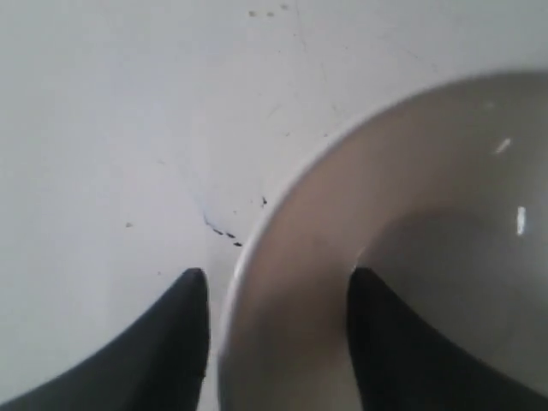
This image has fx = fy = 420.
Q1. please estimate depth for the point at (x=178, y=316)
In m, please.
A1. 0.088

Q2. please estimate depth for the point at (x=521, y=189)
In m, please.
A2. 0.131

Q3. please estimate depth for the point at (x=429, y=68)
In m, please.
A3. 0.136

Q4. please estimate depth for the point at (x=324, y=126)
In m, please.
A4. 0.137

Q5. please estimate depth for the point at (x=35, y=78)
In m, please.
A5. 0.140

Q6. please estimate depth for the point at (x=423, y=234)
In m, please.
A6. 0.134

